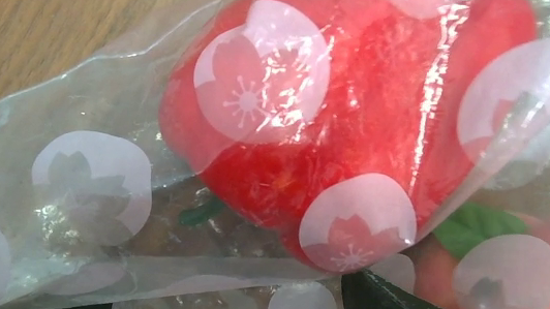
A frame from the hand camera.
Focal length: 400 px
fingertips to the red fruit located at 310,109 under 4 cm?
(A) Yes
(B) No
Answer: (B)
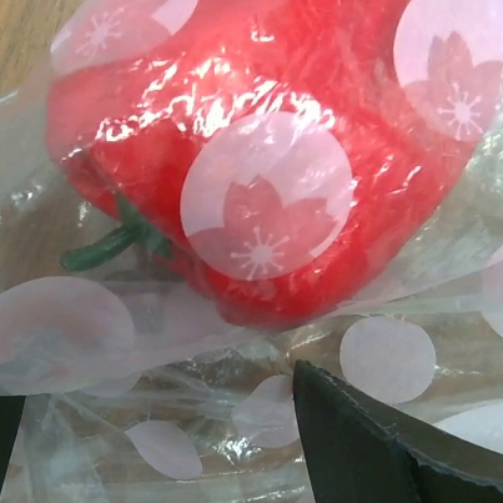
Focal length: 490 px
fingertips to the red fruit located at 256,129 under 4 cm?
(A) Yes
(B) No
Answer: (B)
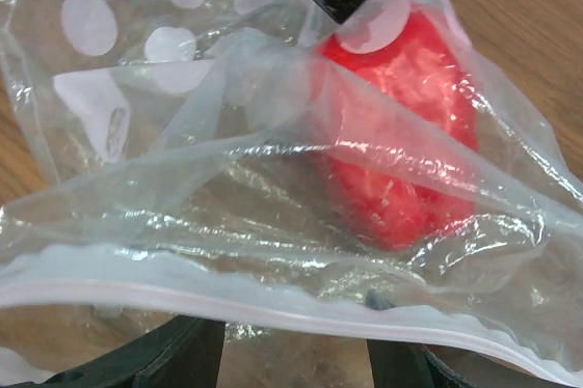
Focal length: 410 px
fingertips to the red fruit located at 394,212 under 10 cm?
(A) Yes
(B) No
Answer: (A)
